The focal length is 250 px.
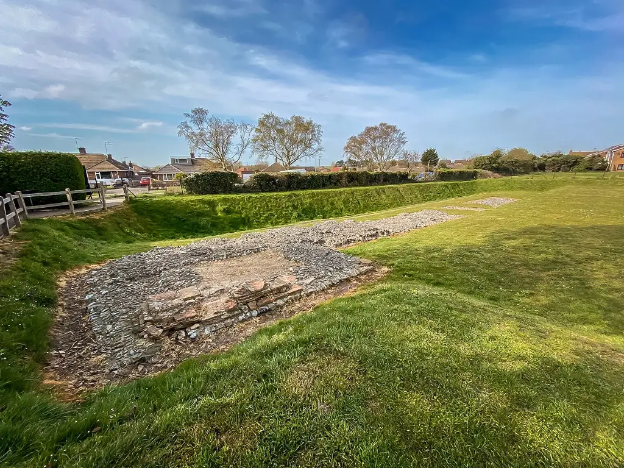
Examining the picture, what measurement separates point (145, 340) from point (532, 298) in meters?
8.35

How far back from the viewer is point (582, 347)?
146 inches

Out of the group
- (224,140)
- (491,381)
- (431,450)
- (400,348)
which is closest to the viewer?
(431,450)

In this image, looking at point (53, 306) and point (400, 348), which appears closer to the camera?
point (400, 348)

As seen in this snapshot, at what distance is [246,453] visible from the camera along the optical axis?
2.10 meters

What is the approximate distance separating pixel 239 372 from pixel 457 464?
238 cm

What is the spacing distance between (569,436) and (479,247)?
27.9 feet

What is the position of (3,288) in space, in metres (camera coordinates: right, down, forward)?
(-6.30, 1.11, 5.02)

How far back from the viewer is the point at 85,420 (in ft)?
7.88

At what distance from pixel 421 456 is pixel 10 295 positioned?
24.6 feet

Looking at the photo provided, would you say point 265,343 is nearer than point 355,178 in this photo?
Yes

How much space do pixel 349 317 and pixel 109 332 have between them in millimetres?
4657

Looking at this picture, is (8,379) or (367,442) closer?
(367,442)

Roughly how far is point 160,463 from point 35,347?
153 inches

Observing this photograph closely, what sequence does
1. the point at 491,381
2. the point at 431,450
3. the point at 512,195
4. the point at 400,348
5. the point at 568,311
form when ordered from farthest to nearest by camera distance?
the point at 512,195, the point at 568,311, the point at 400,348, the point at 491,381, the point at 431,450

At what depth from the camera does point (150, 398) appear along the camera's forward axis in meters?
2.81

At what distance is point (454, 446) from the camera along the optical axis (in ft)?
7.03

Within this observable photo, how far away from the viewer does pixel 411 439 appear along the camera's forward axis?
2.21m

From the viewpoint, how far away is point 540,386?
2.79 metres

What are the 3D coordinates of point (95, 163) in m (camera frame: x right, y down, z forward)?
(-44.28, -14.43, 50.38)

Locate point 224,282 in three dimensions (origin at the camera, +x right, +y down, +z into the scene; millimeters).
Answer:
(-2366, 1311, 6648)

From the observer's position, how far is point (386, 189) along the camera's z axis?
3086 cm

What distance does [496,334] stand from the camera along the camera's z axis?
393 centimetres
